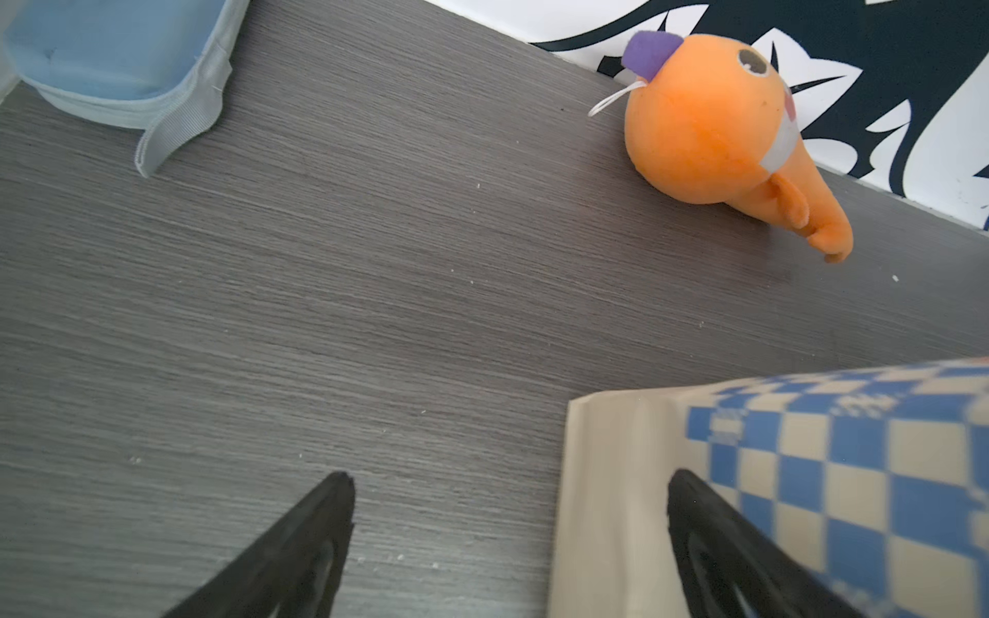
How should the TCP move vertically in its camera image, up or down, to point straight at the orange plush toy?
up
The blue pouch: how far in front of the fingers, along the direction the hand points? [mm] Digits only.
158
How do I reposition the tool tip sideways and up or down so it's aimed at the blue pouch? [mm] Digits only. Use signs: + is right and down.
-212, -117
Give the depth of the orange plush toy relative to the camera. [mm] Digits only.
225
